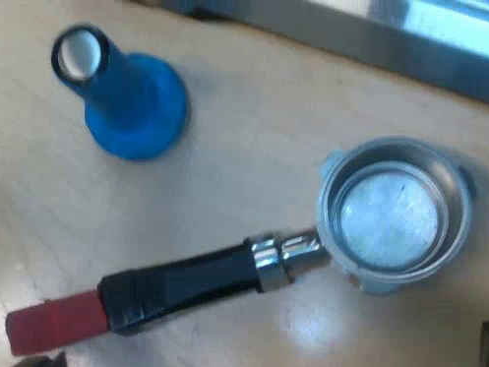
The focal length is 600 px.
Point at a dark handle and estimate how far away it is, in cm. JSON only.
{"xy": [137, 295], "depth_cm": 26.5}
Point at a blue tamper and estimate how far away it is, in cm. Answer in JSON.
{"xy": [133, 92], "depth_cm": 25.9}
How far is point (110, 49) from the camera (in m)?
0.233
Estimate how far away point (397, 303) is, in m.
0.273
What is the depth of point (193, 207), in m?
0.293
